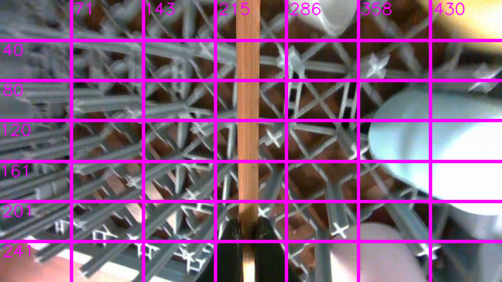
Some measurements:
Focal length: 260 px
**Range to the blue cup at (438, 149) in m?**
0.136

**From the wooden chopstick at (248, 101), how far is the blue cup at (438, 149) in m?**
0.117

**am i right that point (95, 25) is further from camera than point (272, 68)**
yep

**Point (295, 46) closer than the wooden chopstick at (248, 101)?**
nope

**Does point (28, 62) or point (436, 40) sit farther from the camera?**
point (28, 62)

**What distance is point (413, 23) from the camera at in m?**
0.203

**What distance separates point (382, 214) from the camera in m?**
0.240

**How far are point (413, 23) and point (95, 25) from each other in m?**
0.311

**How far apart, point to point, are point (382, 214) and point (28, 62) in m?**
0.416

